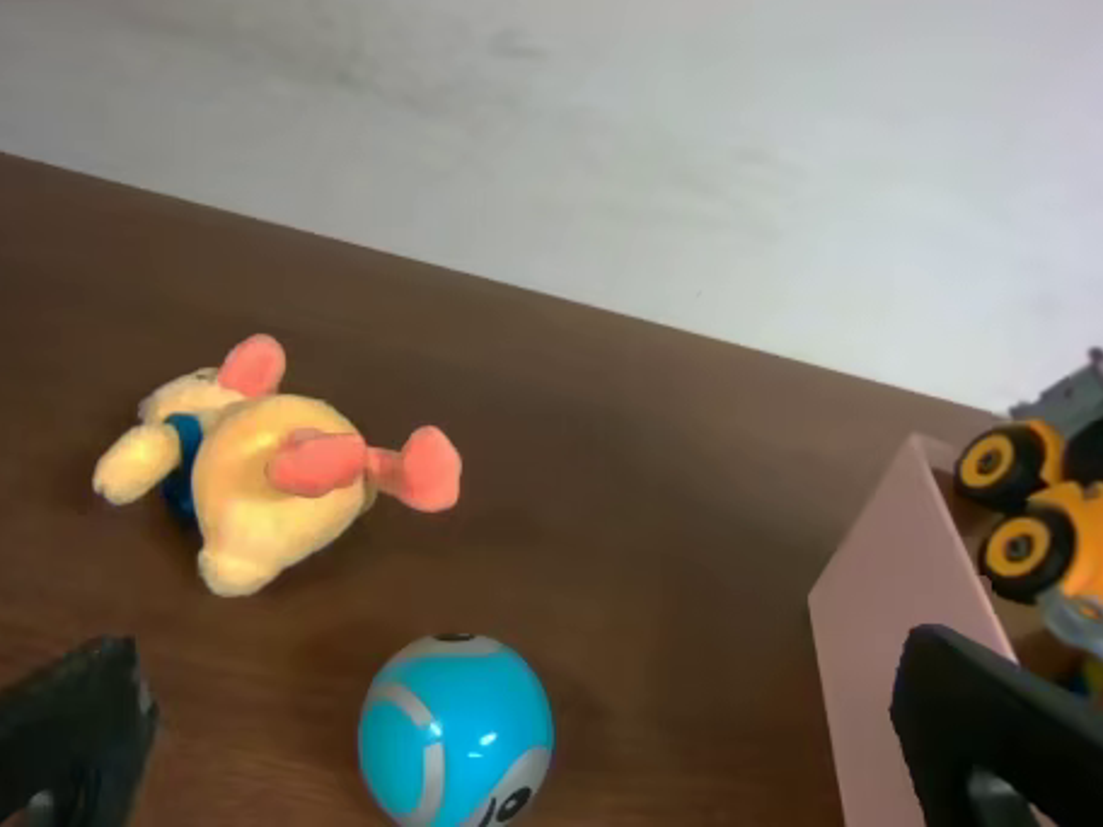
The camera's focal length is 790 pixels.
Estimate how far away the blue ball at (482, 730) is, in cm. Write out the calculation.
Physical span ≈ 5.6 cm
Opposite edges: (359, 730), (552, 730)
Span in the image = 552 - 359 = 193 px
Distance = focal length * physical span / span in the image = 790 * 5.6 / 193 = 22.9 cm
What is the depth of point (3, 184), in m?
0.535
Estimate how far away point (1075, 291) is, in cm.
60.4
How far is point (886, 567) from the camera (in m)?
0.316
